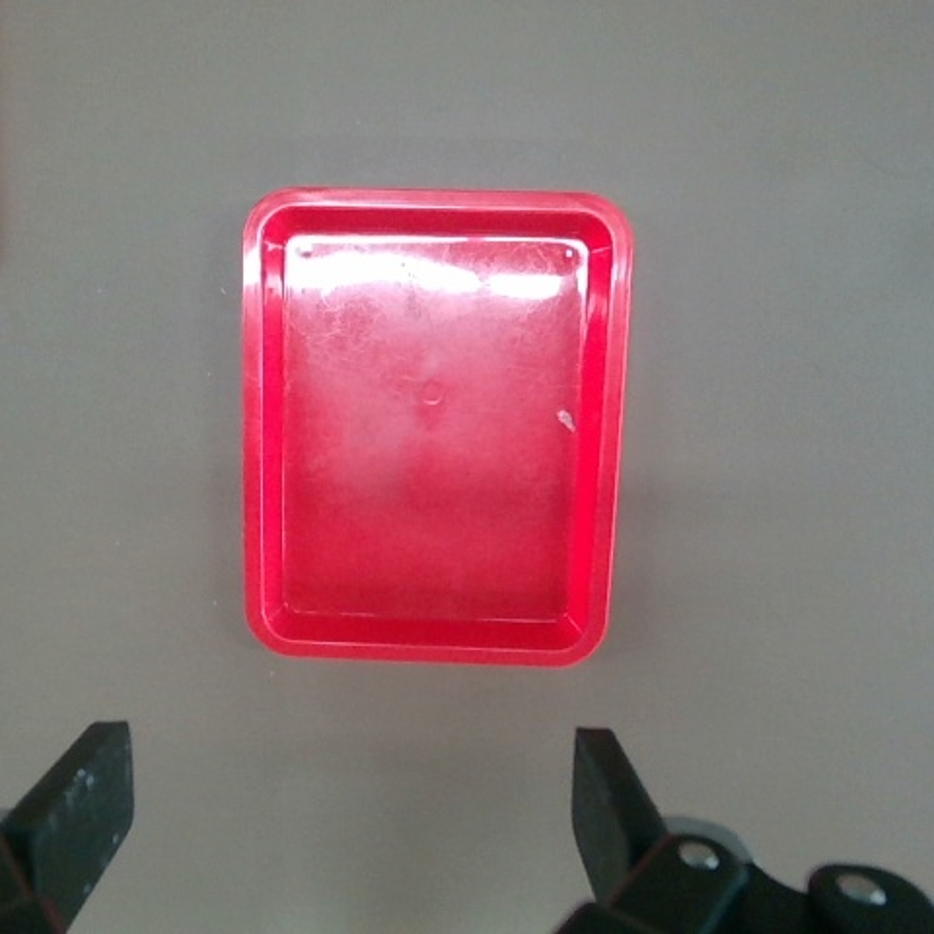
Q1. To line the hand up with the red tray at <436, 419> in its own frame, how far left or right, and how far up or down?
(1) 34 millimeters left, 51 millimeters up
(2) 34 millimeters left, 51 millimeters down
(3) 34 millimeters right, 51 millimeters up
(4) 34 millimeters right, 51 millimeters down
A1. 3

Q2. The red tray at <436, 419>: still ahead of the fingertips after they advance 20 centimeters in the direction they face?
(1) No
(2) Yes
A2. 2

